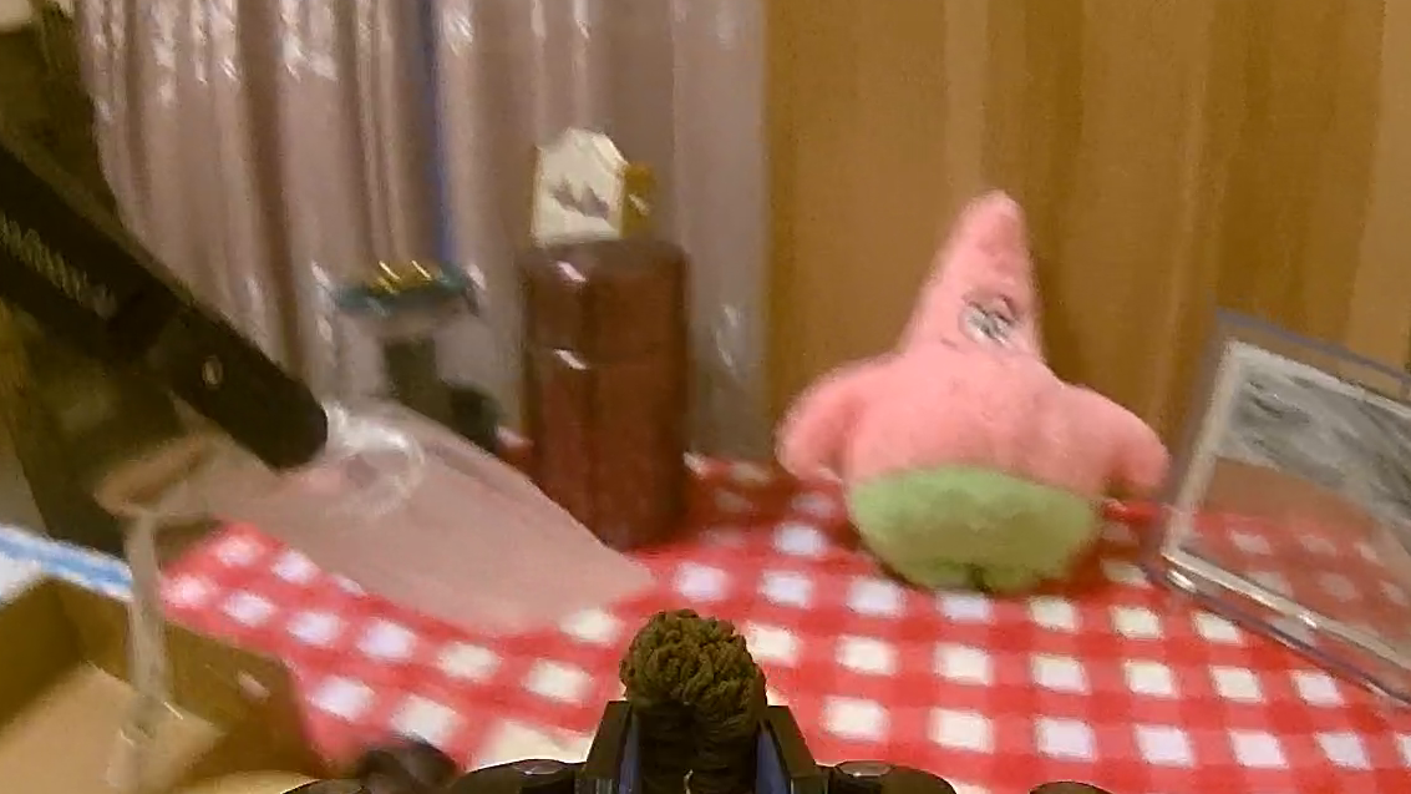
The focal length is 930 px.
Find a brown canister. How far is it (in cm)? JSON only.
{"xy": [605, 303], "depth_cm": 55.7}
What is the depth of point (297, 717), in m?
0.417
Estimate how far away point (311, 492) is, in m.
0.194
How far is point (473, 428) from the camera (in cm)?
66.3
